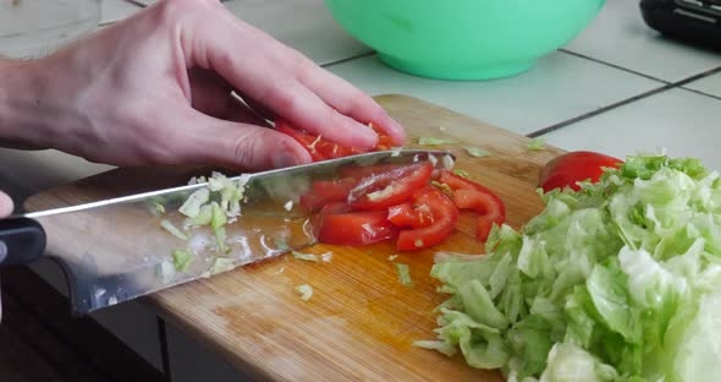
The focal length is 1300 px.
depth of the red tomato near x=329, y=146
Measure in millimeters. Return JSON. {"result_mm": 619}
